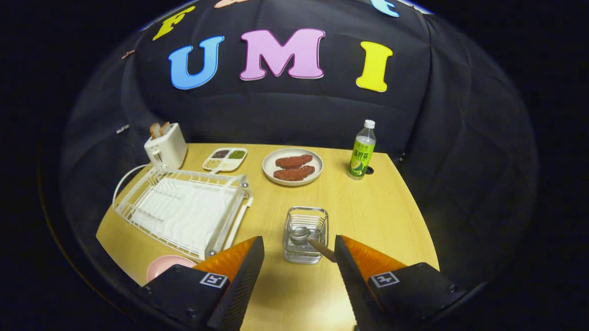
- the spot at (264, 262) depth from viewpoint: 267 millimeters
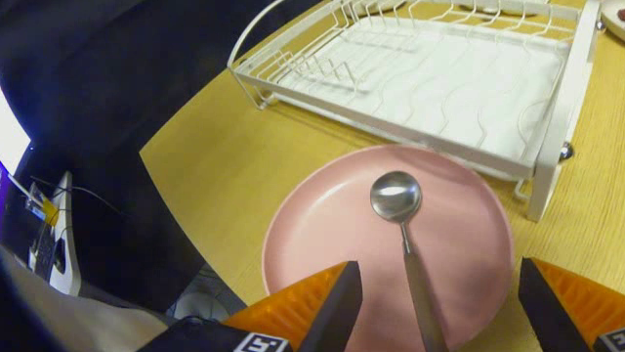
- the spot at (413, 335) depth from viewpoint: 183 millimeters
